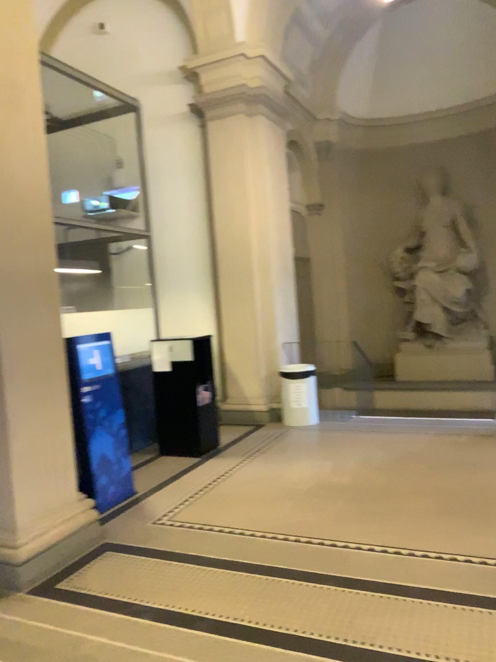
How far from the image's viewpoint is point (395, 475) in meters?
4.62

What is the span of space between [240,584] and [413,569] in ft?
3.19

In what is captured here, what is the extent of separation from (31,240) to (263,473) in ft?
9.13

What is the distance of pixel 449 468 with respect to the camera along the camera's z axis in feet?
15.5

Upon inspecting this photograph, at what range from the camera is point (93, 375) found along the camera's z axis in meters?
4.34

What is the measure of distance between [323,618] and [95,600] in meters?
1.22

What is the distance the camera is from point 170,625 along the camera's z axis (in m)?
2.69

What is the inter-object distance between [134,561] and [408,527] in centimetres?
177

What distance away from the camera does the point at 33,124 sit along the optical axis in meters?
3.48

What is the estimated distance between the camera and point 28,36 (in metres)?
3.51

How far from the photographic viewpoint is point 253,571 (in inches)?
125

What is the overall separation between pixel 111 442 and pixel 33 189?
6.83 ft

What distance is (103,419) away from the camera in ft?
14.6

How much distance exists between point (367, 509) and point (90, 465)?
2.16 metres

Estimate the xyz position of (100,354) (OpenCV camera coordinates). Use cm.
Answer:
(-117, 24, 441)

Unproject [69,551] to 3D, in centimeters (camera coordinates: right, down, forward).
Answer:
(-114, 146, 356)

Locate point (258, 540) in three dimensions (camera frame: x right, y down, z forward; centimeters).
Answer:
(7, 140, 357)

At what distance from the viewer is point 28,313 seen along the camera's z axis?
3514 mm
